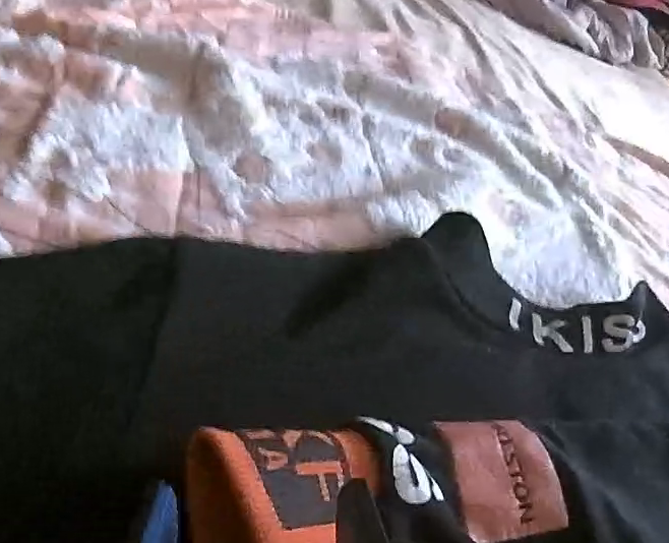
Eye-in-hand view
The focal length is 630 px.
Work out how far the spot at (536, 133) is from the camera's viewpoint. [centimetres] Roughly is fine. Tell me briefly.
The estimated depth of the spot at (536, 133) from the camera is 46 centimetres.
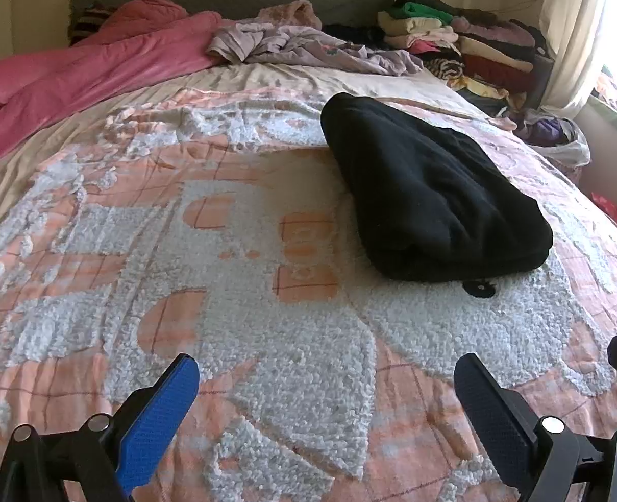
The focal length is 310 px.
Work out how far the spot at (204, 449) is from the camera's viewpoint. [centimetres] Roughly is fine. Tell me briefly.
The estimated depth of the spot at (204, 449) from the camera is 13 centimetres.
